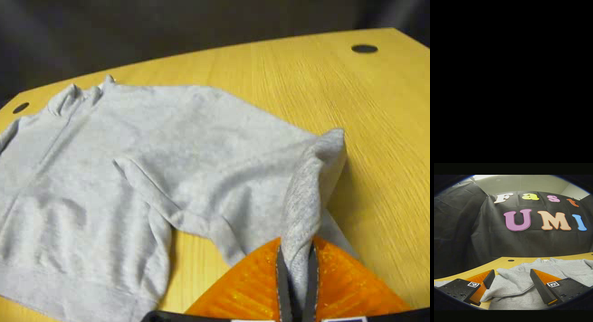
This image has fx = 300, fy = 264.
Input: Give the depth of the surface at (235, 144) relative to the camera. Report lengths in meters. Roughly is fine.
Output: Roughly 0.34 meters from the viewpoint.
Input: Now determine: the surface at (173, 280) or the surface at (170, 106), which is farther from the camera?
Output: It would be the surface at (170, 106).
Input: I'd like the distance from the camera to the surface at (193, 105). Report lengths in meters. Roughly is fine.
Output: Looks like 0.42 meters.
Input: Is distance camera to the surface at (204, 209) smaller than 0.2 meters? Answer yes or no.
Output: no
Input: How far back from the lens is the surface at (276, 269)? Report lengths in meters. Roughly is fine.
Output: Maybe 0.11 meters.
Input: Estimate the distance that separates the surface at (170, 106) and the surface at (410, 76). Report lengths in meters. Roughly is fine.
Output: 0.40 meters or so.
Input: What is the Euclidean distance between the surface at (204, 209) and the surface at (193, 105)? Report lengths in meters. Roughly is fine.
Output: Straight line: 0.21 meters.
Input: Tell me the distance between the camera and the surface at (410, 76). Report lengths in meters. Roughly is fine.
Output: Approximately 0.38 meters.
